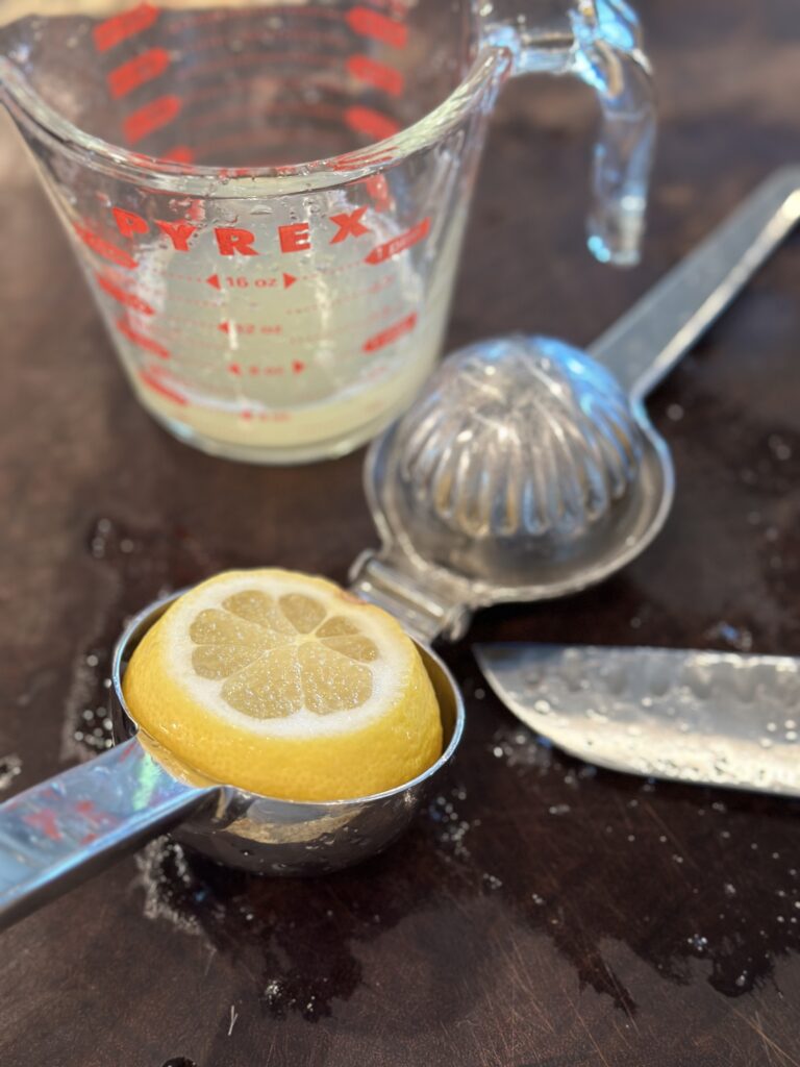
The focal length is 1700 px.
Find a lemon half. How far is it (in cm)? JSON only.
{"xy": [284, 690], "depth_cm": 30.8}
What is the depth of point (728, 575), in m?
0.377
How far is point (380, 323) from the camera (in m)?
0.367
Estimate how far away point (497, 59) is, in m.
0.344
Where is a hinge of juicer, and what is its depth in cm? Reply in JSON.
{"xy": [409, 596], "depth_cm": 35.4}
